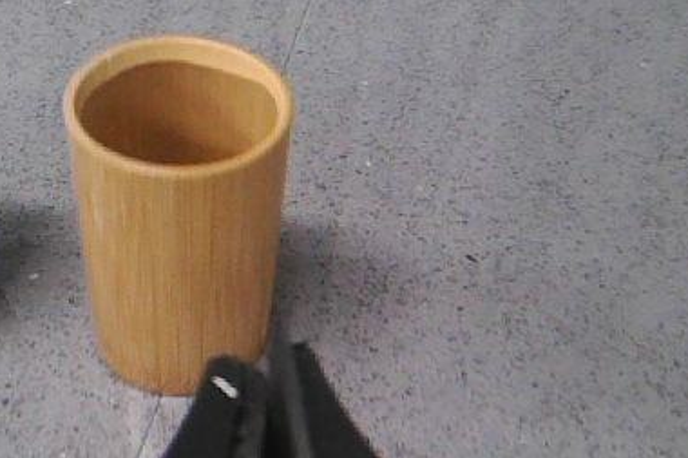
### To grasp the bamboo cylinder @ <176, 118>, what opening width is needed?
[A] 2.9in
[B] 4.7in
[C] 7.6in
[A] 2.9in

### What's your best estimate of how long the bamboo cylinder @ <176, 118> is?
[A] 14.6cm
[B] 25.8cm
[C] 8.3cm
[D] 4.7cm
[A] 14.6cm

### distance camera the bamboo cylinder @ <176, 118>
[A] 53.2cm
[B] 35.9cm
[B] 35.9cm

